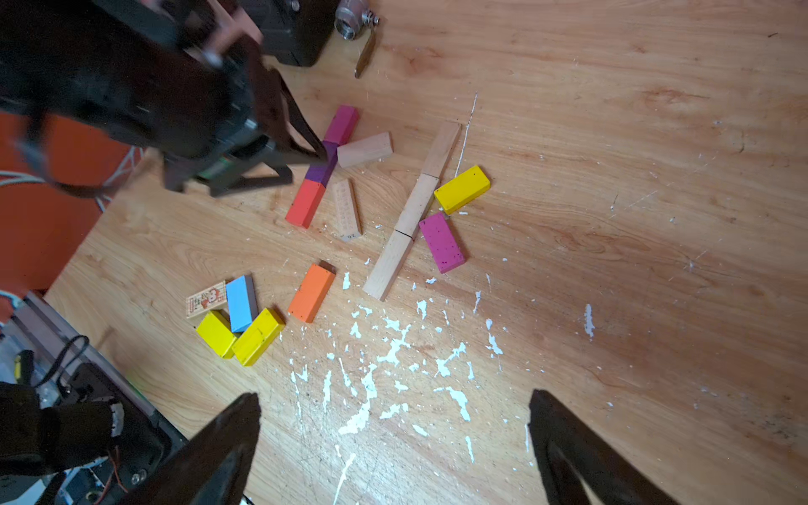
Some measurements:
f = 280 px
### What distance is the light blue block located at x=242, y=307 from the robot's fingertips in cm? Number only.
32.0

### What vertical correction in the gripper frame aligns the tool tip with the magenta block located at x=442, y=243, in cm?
down 4.9

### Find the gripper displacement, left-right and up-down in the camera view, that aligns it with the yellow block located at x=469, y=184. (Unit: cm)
right 8.4, up 0.0

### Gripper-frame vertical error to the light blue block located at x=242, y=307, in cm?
down 13.3

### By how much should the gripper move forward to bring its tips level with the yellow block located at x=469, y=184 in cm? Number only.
26.3

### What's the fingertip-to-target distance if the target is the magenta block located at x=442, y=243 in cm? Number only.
23.2

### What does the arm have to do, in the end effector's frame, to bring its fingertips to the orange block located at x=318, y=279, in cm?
left 9.5, down 9.7, forward 22.4

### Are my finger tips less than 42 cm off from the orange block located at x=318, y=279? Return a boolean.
True

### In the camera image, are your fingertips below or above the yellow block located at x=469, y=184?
Below

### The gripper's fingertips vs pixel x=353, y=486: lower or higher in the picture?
Higher

